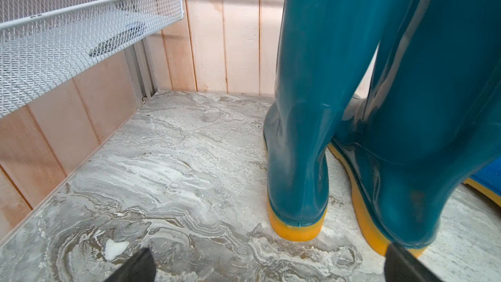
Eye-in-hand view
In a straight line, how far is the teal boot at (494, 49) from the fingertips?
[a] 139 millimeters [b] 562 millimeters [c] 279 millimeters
[a]
